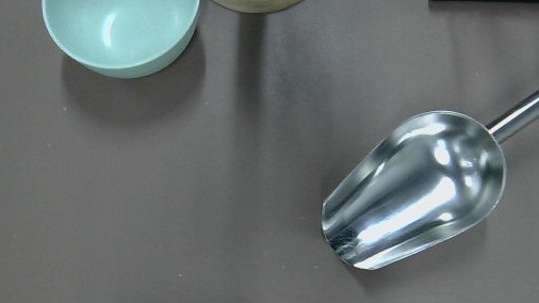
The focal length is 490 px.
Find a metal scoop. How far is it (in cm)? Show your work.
Position in the image: (430, 180)
Edge pixels: (438, 111), (489, 212)
Size in the image = sqrt((489 - 438)^2 + (212 - 111)^2) = 113 px
Physical size ≈ 8.7 cm
Distance = focal length * physical size / size in the image = 490 * 8.7 / 113 = 37.7 cm
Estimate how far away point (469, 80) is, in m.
0.43
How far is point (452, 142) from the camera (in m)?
0.39
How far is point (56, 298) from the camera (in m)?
0.42
